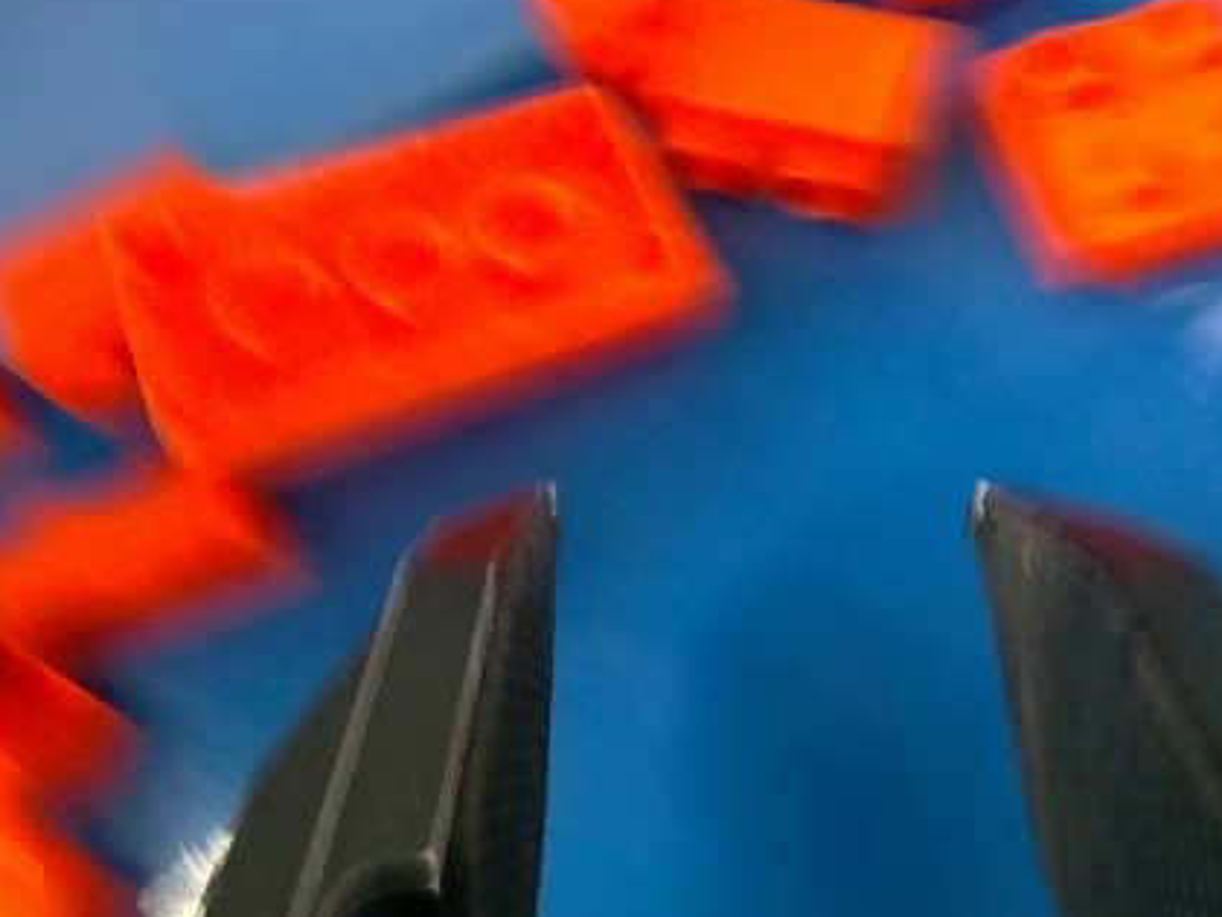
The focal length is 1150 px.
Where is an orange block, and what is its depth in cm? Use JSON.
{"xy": [798, 97], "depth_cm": 14.0}
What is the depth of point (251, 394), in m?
0.13
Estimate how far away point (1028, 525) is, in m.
0.09
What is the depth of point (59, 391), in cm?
13.8
